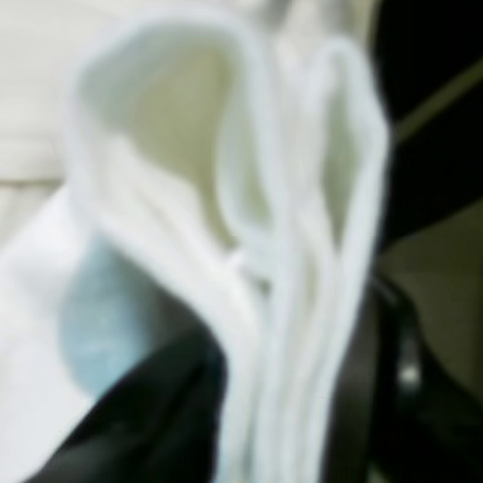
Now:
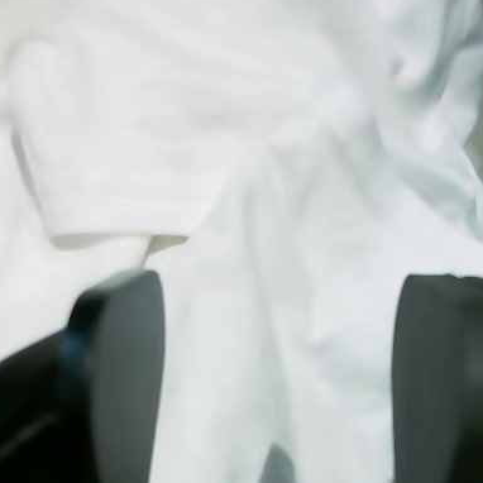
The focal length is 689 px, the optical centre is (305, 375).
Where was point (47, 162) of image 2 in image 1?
out of view
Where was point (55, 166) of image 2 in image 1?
out of view
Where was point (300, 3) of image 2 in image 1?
out of view
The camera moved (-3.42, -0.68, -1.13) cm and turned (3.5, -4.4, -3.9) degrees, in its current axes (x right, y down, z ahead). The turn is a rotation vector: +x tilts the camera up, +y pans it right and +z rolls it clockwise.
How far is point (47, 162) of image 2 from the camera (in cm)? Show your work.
Same point in image 1: out of view, so can't triangulate
Depth ~ 20.3 cm
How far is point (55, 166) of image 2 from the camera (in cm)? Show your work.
Same point in image 1: out of view, so can't triangulate
Depth ~ 20.3 cm
